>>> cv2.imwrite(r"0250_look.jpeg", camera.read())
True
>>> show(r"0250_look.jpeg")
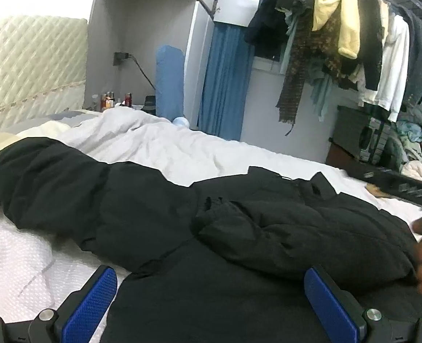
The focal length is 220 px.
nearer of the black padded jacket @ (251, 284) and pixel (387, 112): the black padded jacket @ (251, 284)
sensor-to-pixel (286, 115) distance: 1.370 m
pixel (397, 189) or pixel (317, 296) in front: pixel (317, 296)
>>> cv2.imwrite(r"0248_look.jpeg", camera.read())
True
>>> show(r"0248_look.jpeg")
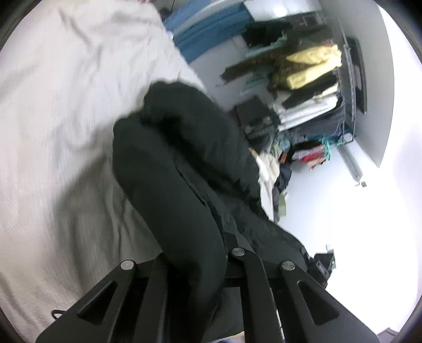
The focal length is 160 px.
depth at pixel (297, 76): 0.993 m
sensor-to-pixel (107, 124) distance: 0.233 m
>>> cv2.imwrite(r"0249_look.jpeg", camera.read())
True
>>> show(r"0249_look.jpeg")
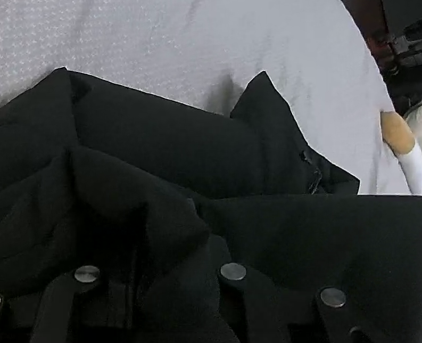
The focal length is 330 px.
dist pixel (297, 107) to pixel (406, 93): 1.665 m
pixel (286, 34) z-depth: 0.448 m
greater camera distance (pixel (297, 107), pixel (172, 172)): pixel (297, 107)
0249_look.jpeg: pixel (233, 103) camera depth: 0.351 m
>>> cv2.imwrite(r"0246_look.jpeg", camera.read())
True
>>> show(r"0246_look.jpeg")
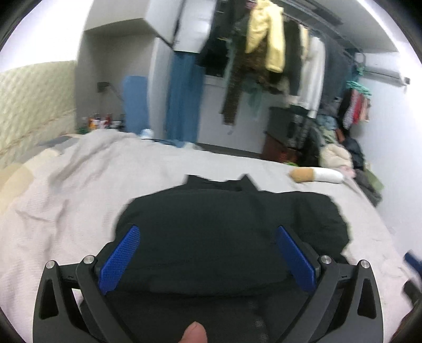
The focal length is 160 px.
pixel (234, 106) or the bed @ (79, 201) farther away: pixel (234, 106)
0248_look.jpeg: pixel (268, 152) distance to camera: 2.180 m
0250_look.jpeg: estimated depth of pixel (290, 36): 1.354 m
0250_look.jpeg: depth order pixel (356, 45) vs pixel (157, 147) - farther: pixel (356, 45)
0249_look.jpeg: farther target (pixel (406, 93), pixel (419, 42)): pixel (406, 93)
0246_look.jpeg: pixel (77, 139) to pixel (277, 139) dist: 2.027 m
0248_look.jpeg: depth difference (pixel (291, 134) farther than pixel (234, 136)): 1.668 m
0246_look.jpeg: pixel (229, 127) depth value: 2.172 m
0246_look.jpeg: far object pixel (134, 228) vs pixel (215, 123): pixel (215, 123)
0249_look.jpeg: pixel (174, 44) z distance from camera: 0.296 m
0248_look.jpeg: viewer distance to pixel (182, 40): 1.463 m
